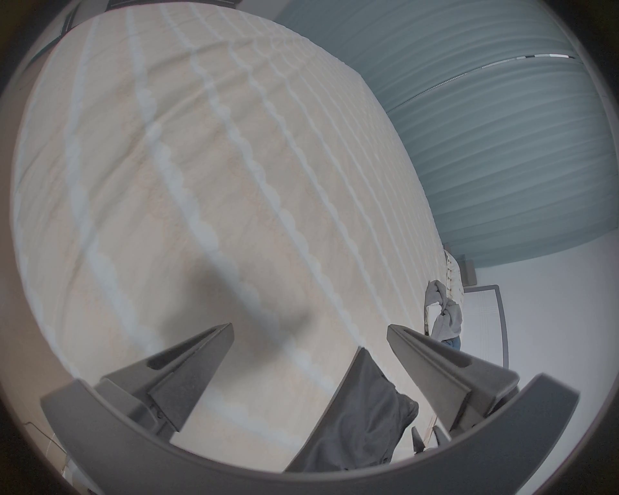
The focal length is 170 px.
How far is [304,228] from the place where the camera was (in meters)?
0.185

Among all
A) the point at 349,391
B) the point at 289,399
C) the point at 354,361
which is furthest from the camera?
the point at 354,361

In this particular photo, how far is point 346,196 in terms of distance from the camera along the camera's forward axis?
0.257 metres

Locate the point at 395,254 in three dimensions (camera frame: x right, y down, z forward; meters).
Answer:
(0.195, 0.015, 0.350)

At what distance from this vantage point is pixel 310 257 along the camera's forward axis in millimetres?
183

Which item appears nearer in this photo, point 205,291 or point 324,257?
point 205,291

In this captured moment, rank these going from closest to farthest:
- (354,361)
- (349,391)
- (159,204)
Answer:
(159,204) → (349,391) → (354,361)

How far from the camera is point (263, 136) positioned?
169 millimetres

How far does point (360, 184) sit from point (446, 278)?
3.802ft

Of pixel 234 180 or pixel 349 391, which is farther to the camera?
pixel 349 391

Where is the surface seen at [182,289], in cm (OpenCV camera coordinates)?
(-8.7, 2.9, 9.7)

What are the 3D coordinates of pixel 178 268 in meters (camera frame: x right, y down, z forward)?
(-0.090, 0.014, 0.098)

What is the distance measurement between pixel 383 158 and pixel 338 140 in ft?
0.828

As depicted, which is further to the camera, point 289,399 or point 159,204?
point 289,399

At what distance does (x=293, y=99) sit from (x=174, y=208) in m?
0.258

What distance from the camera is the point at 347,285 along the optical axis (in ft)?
0.710

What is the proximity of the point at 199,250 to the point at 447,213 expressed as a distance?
1.760 meters

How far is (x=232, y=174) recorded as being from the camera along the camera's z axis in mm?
138

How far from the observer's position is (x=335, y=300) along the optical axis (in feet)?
0.647

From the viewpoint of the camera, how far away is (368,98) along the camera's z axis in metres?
0.630

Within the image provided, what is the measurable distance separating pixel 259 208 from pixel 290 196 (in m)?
0.045

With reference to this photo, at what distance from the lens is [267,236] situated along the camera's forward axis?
15.2 cm

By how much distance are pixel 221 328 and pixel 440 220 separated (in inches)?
70.25
